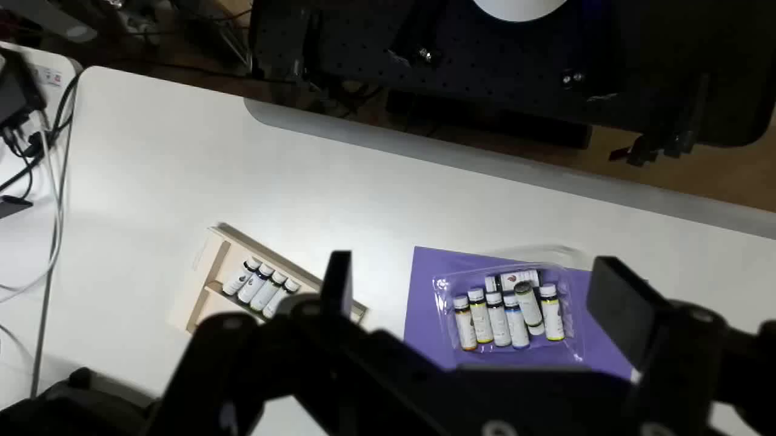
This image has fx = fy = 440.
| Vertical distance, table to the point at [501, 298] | 2.2cm |
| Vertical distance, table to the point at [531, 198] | 0.0cm |
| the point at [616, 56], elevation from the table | 1.6cm |
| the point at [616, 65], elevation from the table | 1.6cm |
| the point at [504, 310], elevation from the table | 2.3cm |
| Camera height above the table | 66.0cm |
